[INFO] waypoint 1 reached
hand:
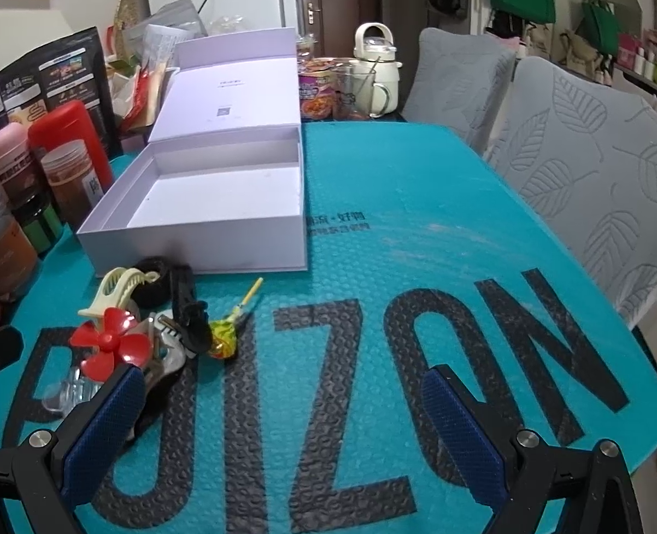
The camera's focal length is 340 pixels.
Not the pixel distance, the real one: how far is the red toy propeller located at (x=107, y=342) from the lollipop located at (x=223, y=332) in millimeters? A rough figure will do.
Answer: 84 millimeters.
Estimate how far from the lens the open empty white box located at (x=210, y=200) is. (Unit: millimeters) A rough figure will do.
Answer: 389 millimeters.
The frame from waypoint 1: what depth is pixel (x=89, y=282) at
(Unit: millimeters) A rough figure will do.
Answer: 287 millimeters.
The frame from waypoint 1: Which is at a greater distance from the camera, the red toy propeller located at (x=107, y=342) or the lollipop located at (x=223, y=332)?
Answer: The lollipop.
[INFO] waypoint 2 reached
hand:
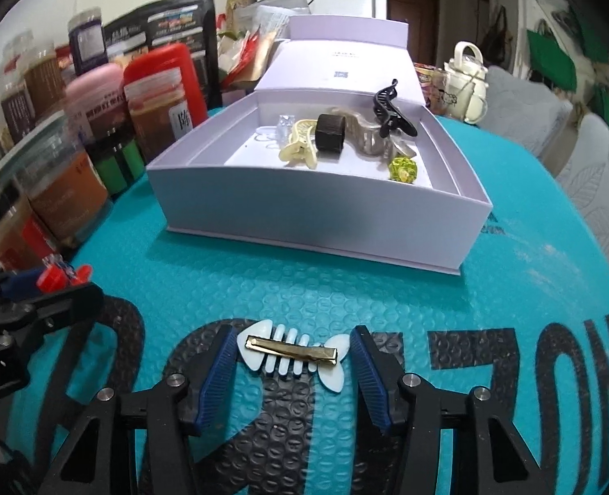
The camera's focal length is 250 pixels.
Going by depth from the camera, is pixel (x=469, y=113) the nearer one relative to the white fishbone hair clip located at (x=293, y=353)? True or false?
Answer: False.
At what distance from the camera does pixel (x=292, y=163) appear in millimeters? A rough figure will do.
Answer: 242 millimeters.
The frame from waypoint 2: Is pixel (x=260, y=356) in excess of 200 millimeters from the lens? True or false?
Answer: False.
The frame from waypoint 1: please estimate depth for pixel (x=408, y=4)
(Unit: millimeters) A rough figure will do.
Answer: 2550 millimeters.
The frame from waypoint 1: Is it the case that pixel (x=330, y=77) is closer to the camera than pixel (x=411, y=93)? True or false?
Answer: True.
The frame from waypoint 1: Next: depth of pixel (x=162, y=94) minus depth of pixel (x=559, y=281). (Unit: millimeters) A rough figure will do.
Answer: 198 millimeters.
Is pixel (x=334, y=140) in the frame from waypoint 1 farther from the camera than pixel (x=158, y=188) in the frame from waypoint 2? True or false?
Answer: True.
